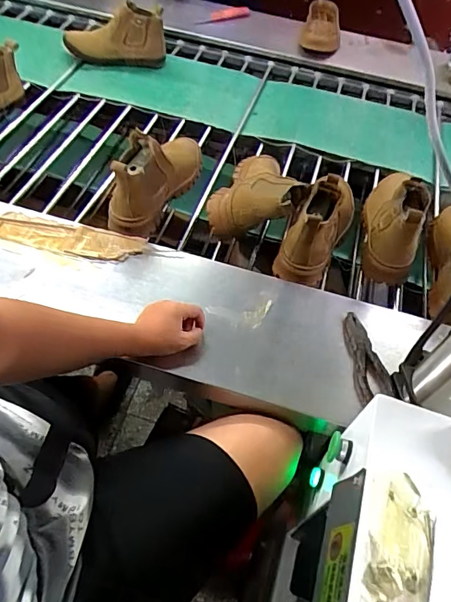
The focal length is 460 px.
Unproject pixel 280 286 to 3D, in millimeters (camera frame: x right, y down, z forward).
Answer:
(98, -26, 812)

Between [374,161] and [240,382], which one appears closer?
[240,382]

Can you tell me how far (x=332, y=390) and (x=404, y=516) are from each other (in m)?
0.269

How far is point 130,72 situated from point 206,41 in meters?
0.267

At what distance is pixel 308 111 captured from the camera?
3.935 ft

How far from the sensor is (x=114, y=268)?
79.6cm

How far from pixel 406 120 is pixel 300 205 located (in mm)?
585

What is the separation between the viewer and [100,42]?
124.3cm

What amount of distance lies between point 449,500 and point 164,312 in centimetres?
43.4

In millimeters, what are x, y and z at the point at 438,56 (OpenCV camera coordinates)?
(700, -803, 1500)

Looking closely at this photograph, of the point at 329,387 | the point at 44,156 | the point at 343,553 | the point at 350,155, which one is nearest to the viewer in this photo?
the point at 343,553

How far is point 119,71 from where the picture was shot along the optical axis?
3.913 feet

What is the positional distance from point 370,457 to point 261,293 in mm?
371

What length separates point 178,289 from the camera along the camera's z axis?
792 millimetres

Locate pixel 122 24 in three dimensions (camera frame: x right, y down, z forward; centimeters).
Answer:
(-27.4, -73.2, 120.9)

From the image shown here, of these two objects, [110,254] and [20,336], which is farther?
[110,254]

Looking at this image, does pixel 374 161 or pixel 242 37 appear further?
pixel 242 37

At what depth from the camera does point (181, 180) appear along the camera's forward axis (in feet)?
3.034

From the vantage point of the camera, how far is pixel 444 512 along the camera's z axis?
46.1 centimetres

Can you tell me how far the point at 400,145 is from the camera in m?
1.136

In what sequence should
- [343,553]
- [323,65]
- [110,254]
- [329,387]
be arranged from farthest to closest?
[323,65], [110,254], [329,387], [343,553]

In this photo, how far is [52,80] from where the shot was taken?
1.192 meters

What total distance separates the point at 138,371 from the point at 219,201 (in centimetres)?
36.8
